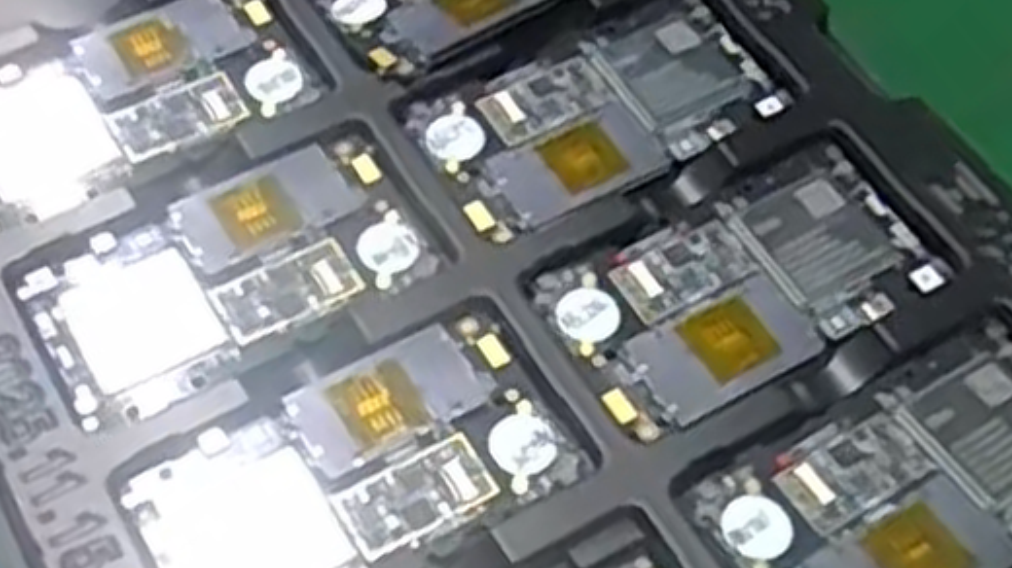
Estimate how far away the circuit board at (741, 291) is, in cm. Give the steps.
Opposite edges: (583, 367), (892, 204)
Physical size ≈ 11.4 cm
Apparent size = √((892 − 583)² + (367 − 204)²) = 349 px
Focal length ≈ 1420 px
Depth = focal length × physical size ÷ apparent size = 1420 × 11.4 ÷ 349 = 46.4 cm
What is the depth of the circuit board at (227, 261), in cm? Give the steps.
Opposite edges: (48, 362), (396, 186)
Physical size ≈ 12.6 cm
Apparent size = √((396 − 48)² + (362 − 186)²) = 390 px
Depth = focal length × physical size ÷ apparent size = 1420 × 12.6 ÷ 390 = 45.9 cm
